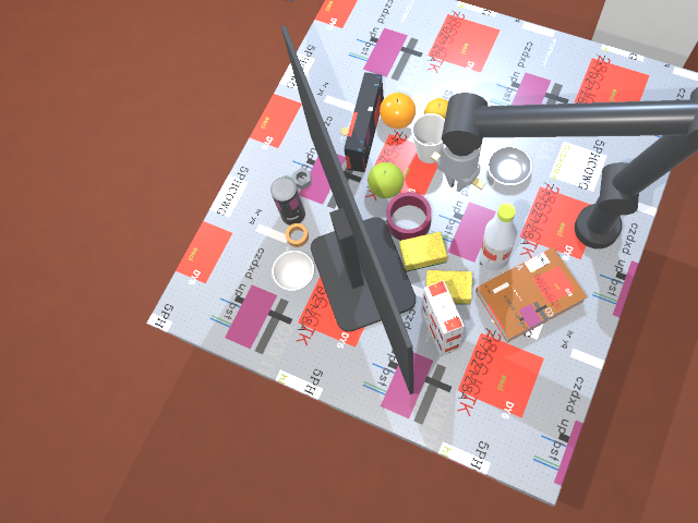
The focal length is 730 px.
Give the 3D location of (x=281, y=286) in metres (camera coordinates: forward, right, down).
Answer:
(1.498, -0.138, 0.051)

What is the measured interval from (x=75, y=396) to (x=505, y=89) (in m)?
1.47

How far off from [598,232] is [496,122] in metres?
0.41

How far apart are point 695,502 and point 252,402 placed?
1.20m

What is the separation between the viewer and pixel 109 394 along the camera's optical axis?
210.8 centimetres

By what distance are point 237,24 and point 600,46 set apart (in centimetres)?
134.1

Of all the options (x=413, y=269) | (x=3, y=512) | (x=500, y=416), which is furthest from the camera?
(x=3, y=512)

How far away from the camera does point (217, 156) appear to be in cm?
235.4

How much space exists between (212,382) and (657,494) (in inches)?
48.71

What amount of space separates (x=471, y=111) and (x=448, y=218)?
14.83 inches

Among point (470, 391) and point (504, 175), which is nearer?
point (470, 391)

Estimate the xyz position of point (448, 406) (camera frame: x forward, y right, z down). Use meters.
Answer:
(1.407, 0.193, 0.282)

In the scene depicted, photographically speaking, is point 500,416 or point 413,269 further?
point 413,269

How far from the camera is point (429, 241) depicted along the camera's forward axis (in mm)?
1489

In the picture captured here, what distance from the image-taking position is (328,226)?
61.53 inches

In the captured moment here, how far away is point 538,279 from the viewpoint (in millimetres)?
1448

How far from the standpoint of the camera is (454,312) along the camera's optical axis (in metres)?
1.29

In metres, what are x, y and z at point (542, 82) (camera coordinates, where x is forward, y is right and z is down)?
(1.640, 0.437, -0.405)

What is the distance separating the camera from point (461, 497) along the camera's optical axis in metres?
1.93

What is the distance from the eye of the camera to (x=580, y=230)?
147.3 centimetres

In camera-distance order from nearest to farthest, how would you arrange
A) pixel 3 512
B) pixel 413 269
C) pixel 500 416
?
1. pixel 500 416
2. pixel 413 269
3. pixel 3 512

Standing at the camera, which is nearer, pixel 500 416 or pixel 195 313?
pixel 500 416

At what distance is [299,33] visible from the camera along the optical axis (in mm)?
2495
